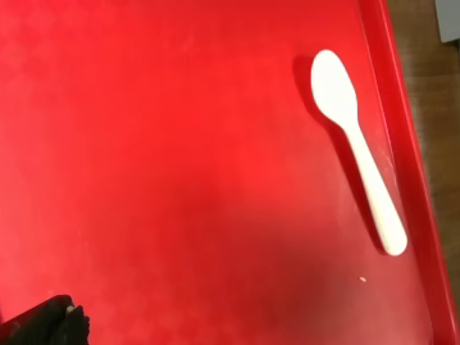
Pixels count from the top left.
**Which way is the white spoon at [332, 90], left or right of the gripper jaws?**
right

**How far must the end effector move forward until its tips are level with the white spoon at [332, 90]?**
21.9 cm

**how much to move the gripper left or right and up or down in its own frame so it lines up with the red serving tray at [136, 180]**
left by 8.7 cm; down by 4.3 cm

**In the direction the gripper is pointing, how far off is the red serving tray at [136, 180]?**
15.0 cm

